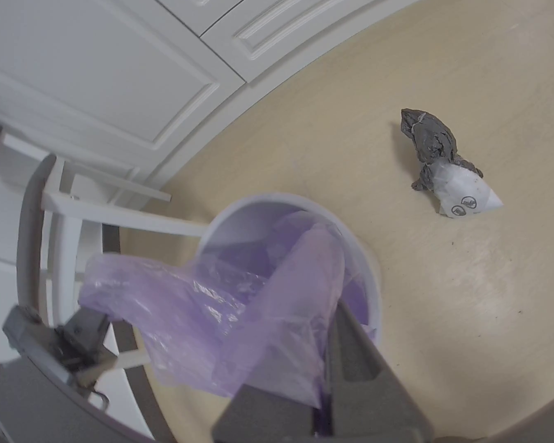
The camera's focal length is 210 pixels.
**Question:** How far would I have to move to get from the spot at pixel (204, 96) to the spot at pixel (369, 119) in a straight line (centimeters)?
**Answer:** Somewhere around 43.4 cm.

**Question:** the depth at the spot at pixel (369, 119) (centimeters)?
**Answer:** I'd estimate 40.1 cm.

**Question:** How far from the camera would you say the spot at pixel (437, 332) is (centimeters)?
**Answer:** 29.5 cm from the camera.

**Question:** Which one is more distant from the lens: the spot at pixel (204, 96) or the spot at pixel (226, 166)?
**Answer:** The spot at pixel (226, 166), it's more distant.

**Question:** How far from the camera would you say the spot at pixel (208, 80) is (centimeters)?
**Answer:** I'd say 46.9 cm.

